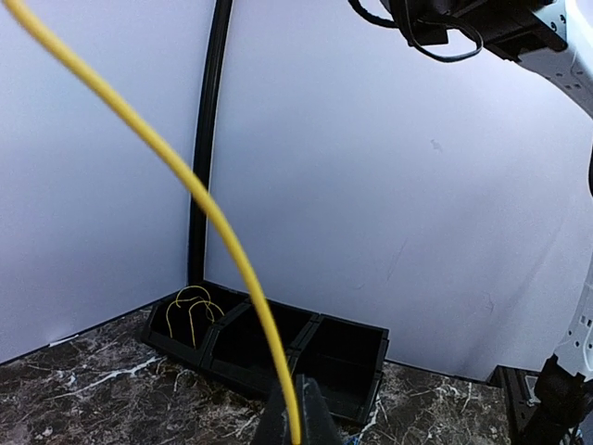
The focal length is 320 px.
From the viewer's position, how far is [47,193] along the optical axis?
1.345 ft

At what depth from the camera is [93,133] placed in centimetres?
46.8

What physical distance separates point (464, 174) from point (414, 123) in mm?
127

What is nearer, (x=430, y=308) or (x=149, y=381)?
(x=149, y=381)

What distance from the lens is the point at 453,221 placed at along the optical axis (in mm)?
512

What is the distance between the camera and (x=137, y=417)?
32.4 cm

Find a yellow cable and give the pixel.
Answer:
(208, 212)

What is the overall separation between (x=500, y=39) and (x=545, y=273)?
1.580 feet

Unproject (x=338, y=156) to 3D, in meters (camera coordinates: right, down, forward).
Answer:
(0.095, -0.129, 0.592)

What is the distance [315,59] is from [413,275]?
18.23 inches

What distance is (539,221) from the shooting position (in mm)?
438

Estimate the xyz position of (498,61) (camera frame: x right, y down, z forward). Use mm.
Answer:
(370, -287, 427)

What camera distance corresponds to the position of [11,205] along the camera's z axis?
35.4cm

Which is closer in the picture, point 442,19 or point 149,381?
point 442,19

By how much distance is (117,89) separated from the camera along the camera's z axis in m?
0.487

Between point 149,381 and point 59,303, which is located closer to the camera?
point 149,381

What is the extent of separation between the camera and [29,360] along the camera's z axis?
35.3 cm
